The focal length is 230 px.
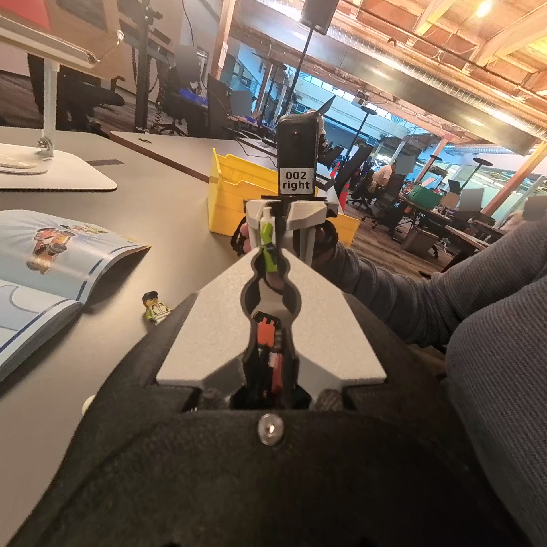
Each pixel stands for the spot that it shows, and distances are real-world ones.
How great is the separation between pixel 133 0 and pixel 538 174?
24.203 feet

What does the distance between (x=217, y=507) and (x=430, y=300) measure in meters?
0.404

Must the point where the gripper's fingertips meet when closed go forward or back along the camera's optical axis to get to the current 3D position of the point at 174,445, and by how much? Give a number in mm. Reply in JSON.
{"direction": "back", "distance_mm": 105}

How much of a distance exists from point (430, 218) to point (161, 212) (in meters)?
4.853

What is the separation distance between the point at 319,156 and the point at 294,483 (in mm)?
4106

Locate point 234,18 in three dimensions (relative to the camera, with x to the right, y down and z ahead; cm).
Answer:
(-83.0, -549.3, 493.6)

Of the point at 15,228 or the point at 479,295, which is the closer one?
the point at 15,228

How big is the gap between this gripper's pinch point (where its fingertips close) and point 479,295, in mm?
332

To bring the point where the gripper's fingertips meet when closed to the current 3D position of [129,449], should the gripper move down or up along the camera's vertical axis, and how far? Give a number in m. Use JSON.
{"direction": "down", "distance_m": 0.052}

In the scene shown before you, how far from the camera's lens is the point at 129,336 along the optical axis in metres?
0.193

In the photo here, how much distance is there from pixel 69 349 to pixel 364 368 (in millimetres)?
205

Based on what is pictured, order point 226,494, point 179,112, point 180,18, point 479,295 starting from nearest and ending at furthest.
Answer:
point 226,494 → point 479,295 → point 179,112 → point 180,18

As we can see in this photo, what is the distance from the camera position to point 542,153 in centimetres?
464.9

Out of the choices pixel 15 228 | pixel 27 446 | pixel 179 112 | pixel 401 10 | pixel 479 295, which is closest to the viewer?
pixel 27 446

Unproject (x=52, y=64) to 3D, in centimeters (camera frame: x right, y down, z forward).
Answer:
(-31.2, -29.5, 32.4)

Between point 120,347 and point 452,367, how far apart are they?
14.11 inches

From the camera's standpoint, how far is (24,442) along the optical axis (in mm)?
123

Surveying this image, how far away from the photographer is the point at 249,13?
4.774m

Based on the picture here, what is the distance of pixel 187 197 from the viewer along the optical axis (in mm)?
492

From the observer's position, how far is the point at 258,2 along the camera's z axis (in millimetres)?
4659

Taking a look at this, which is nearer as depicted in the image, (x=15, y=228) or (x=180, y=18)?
(x=15, y=228)

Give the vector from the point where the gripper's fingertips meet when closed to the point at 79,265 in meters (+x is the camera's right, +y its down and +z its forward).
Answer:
(-0.170, 0.008, 0.049)

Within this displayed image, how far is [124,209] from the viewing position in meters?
0.355

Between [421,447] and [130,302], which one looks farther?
[130,302]

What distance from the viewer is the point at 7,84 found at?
2.990 metres

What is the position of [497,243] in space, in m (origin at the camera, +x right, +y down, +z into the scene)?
(0.309, -0.041, 0.317)

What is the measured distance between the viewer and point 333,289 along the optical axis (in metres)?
0.098
